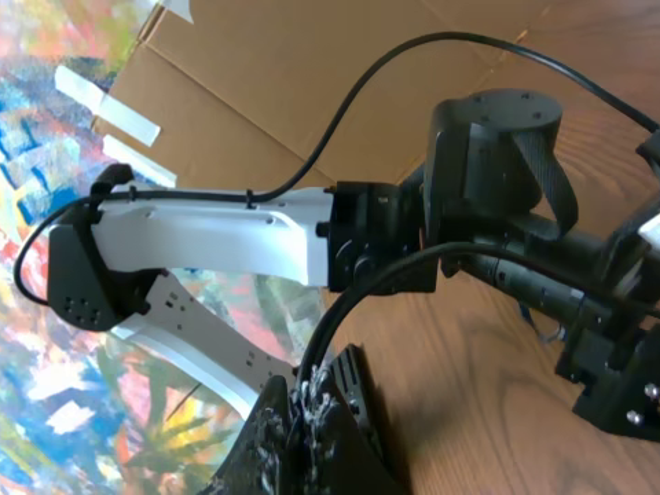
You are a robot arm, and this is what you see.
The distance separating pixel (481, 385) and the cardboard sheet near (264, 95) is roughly 67.7 cm.
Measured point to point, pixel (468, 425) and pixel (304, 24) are 74.0 cm apart.
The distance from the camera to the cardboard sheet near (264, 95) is 89.8 cm.
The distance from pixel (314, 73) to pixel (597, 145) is 52.8 cm.
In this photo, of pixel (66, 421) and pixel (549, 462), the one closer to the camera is pixel (549, 462).
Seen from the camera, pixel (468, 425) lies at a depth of 48.3 cm.
